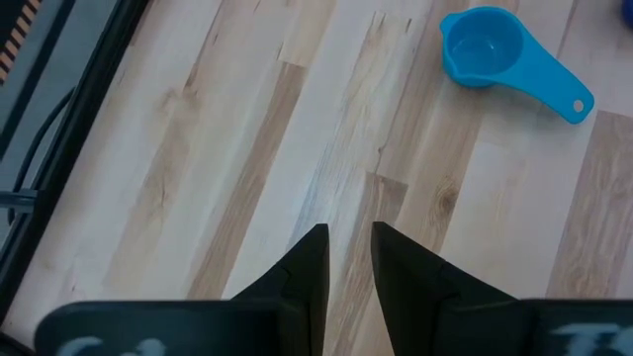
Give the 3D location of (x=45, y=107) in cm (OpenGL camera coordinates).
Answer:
(-32.2, 8.7, -37.3)

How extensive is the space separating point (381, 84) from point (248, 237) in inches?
7.82

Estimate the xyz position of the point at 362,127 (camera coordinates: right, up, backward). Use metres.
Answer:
(0.042, 0.053, -0.311)

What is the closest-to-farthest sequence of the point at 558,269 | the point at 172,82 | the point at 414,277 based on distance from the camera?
the point at 414,277 < the point at 558,269 < the point at 172,82

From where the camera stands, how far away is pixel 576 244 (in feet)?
0.858

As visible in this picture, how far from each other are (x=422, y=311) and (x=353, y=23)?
328 millimetres

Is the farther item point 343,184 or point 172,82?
point 172,82

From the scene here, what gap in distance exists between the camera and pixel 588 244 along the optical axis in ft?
0.852

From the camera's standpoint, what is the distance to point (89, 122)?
0.367 metres

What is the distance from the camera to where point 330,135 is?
1.035ft

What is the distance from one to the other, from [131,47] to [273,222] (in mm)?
276

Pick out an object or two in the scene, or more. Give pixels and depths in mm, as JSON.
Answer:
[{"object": "light blue cup", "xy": [499, 54], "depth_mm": 288}]

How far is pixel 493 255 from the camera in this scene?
0.890 feet

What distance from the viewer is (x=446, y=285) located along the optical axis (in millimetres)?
64

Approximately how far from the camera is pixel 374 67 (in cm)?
31.9

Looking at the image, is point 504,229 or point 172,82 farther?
point 172,82

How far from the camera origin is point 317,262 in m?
0.075

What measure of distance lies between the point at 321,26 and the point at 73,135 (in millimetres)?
303
